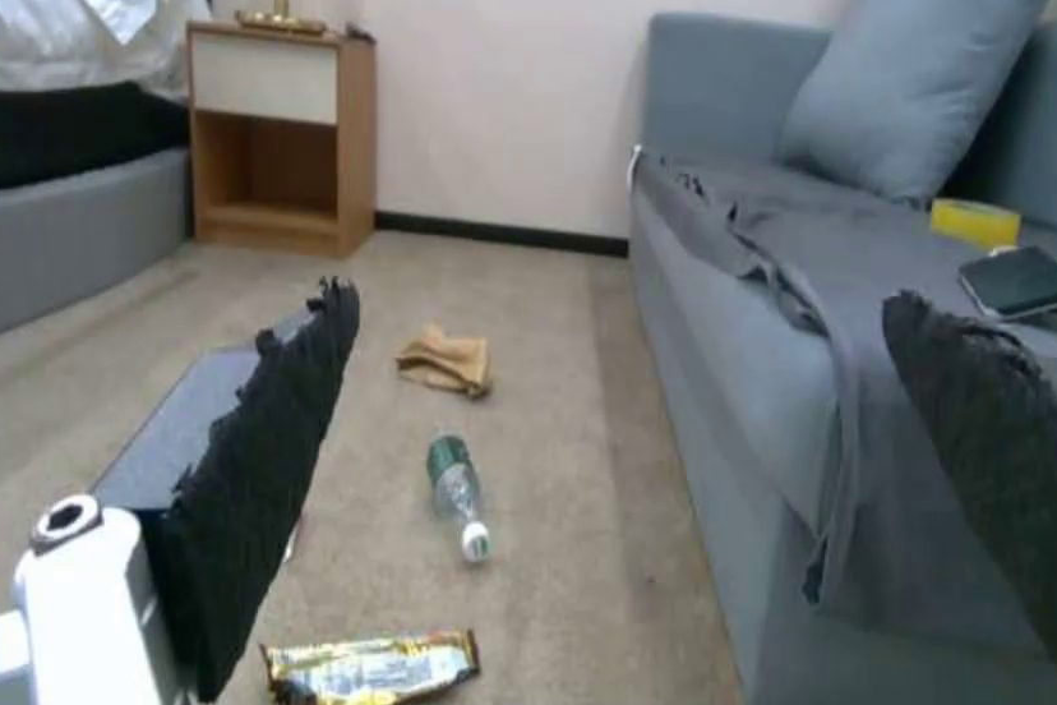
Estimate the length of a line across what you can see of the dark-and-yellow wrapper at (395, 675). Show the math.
True size: about 19.3 cm
Edges: (269, 686), (479, 668)
Size in the image = sqrt((479 - 269)^2 + (686 - 668)^2) = 211 px
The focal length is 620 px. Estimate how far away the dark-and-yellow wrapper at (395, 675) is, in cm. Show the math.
Distance = focal length * true size / size in the image = 620 * 19.3 / 211 = 56.7 cm
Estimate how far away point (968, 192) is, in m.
1.273
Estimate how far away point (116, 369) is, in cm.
105.2
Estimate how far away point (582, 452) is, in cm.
100.1
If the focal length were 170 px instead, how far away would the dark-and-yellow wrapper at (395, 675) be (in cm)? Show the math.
Distance = focal length * true size / size in the image = 170 * 19.3 / 211 = 15.5 cm
